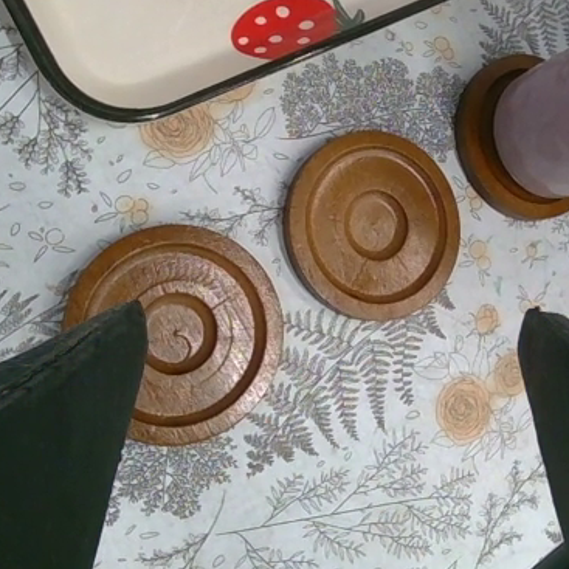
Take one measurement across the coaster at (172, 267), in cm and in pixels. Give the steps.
Real span ≈ 10.8 cm
Opposite edges: (125, 236), (238, 420)
Apparent span = √((238 − 125)² + (420 − 236)²) = 216 px
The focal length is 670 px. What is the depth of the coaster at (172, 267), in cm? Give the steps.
Depth = focal length × real span / apparent span = 670 × 10.8 / 216 = 33.5 cm
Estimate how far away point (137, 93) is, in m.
0.341
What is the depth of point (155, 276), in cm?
33.2
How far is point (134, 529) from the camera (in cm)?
32.6
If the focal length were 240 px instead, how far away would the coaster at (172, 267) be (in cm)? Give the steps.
Depth = focal length × real span / apparent span = 240 × 10.8 / 216 = 12.0 cm
